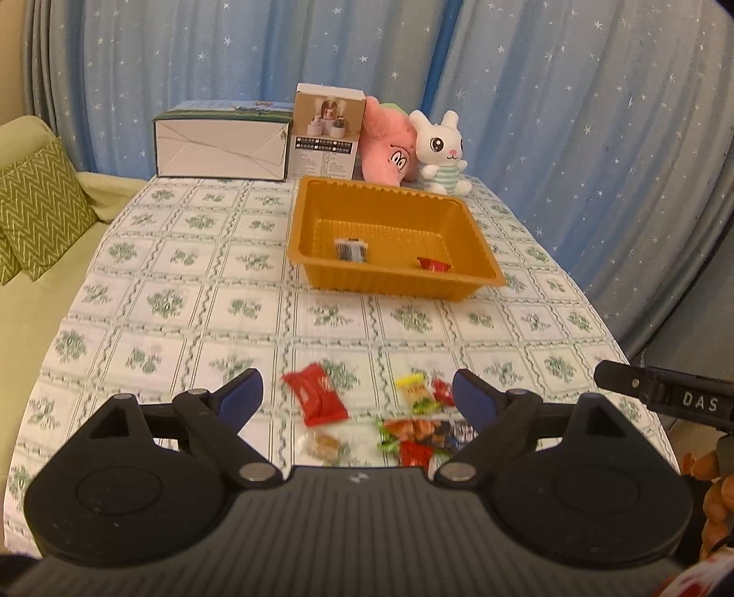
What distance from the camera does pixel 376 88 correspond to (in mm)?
753

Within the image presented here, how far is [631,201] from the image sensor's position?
33.34 inches

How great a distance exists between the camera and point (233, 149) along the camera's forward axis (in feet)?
1.87

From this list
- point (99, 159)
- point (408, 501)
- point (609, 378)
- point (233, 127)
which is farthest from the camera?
point (99, 159)

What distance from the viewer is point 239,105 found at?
610 millimetres

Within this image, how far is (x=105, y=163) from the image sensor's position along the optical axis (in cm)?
96.9

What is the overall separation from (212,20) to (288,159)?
0.55 metres

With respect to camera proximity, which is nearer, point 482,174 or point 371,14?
point 371,14

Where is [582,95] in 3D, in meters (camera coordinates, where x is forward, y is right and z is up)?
(0.684, 0.622, 0.541)

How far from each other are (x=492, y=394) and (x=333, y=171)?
2.024ft

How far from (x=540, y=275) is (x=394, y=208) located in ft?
0.93

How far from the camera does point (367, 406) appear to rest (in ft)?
1.03

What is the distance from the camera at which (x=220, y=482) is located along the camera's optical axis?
0.180 feet

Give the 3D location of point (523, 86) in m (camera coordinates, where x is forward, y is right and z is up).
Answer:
(0.722, 0.444, 0.547)

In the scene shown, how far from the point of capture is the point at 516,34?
60.1cm

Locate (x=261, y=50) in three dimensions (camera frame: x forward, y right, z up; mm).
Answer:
(735, -264, 651)

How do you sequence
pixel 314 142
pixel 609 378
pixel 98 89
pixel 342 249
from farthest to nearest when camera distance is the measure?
pixel 98 89, pixel 314 142, pixel 342 249, pixel 609 378

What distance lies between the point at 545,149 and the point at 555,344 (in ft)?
2.21

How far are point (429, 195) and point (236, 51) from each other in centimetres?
69.2

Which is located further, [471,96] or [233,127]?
[471,96]

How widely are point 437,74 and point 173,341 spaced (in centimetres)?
79.1

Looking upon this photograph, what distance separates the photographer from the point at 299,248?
0.38 meters

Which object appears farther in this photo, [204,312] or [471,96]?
[471,96]
